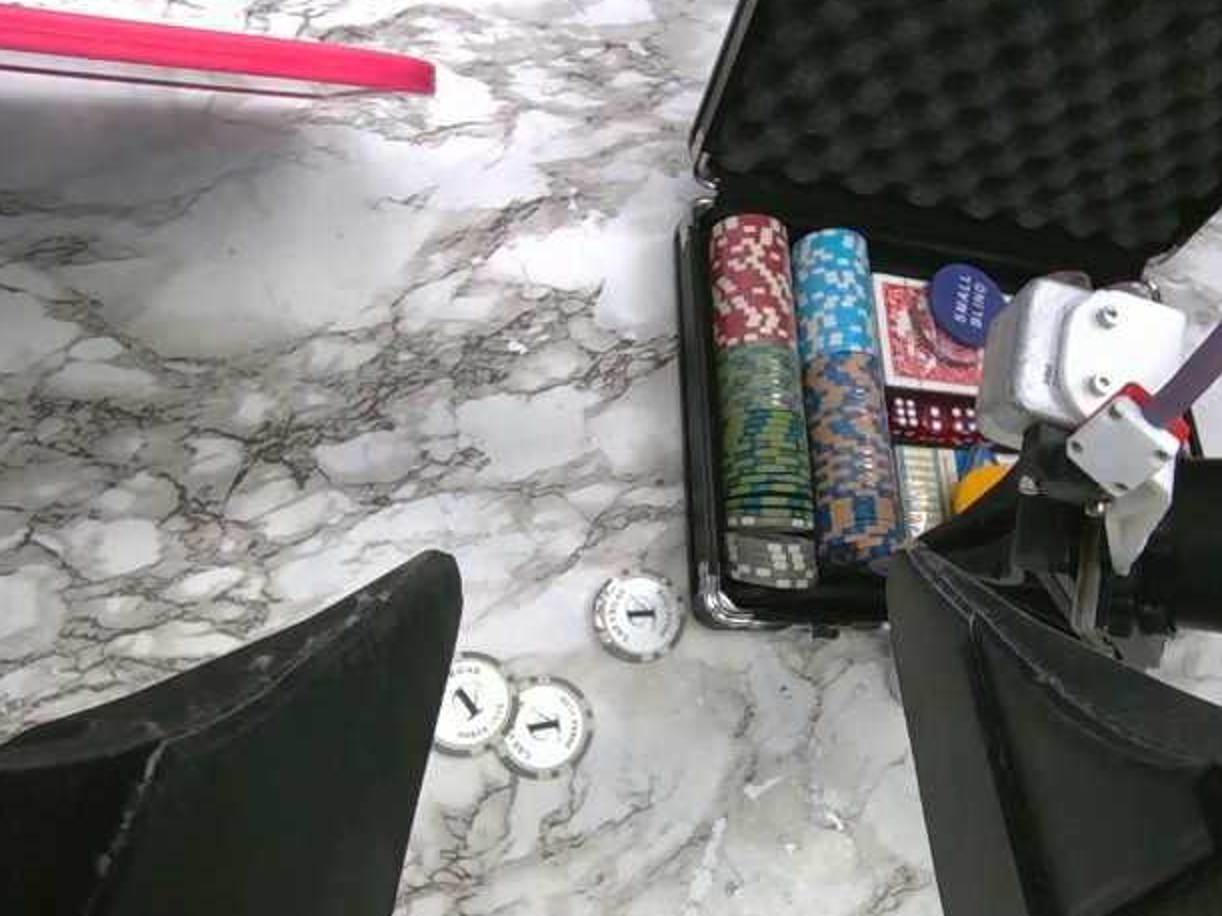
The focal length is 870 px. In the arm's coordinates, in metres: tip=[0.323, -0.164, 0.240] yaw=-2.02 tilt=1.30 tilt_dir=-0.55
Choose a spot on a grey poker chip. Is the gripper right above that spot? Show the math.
Grey poker chip: pixel (479, 701)
Going straight down, the gripper lands at: (508, 721)
Gap right in the picture ~ -0.011 m
Gap up in the picture ~ 0.007 m
Picture right, in the arm's axes = (cos(yaw), sin(yaw)) = (cos(-2.02), sin(-2.02)) = (-0.434, -0.901)
Picture up, in the arm's axes = (-sin(yaw), cos(yaw)) = (0.901, -0.434)
Move = gap right * picture right + gap up * picture up = -0.011 * (-0.434, -0.901) + 0.007 * (0.901, -0.434) = (0.011, 0.007) m
Goal = tip + move = (0.323, -0.164) + (0.011, 0.007) = (0.334, -0.157) m
Length of the move = sqrt(0.011**2 + 0.007**2) = 0.013 m
Lined up (within 0.02 m)? 0.013 < 0.02, so yes
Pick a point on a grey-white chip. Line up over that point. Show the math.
Grey-white chip: pixel (639, 605)
Going straight down, the gripper lands at: (508, 721)
Gap right in the picture ~ 0.051 m
Gap up in the picture ~ 0.049 m
Picture right, in the arm's axes = (cos(yaw), sin(yaw)) = (cos(-2.02), sin(-2.02)) = (-0.434, -0.901)
Picture up, in the arm's axes = (-sin(yaw), cos(yaw)) = (0.901, -0.434)
Move = gap right * picture right + gap up * picture up = 0.051 * (-0.434, -0.901) + 0.049 * (0.901, -0.434) = (0.022, -0.067) m
Goal = tip + move = (0.323, -0.164) + (0.022, -0.067) = (0.345, -0.231) m
Length of the move = sqrt(0.022**2 + (-0.067)**2) = 0.071 m
Lined up to begin with (within 0.02 m)? 0.071 >= 0.02, so no
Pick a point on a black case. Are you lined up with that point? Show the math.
Black case: pixel (1015, 119)
Going straight down, the gripper lands at: (508, 721)
Gap right in the picture ~ 0.206 m
Gap up in the picture ~ 0.279 m
Picture right, in the arm's axes = (cos(yaw), sin(yaw)) = (cos(-2.02), sin(-2.02)) = (-0.434, -0.901)
Picture up, in the arm's axes = (-sin(yaw), cos(yaw)) = (0.901, -0.434)
Move = gap right * picture right + gap up * picture up = 0.206 * (-0.434, -0.901) + 0.279 * (0.901, -0.434) = (0.162, -0.307) m
Goal = tip + move = (0.323, -0.164) + (0.162, -0.307) = (0.485, -0.471) m
Length of the move = sqrt(0.162**2 + (-0.307)**2) = 0.347 m
Lined up (within 0.02 m)? 0.347 >= 0.02, so no
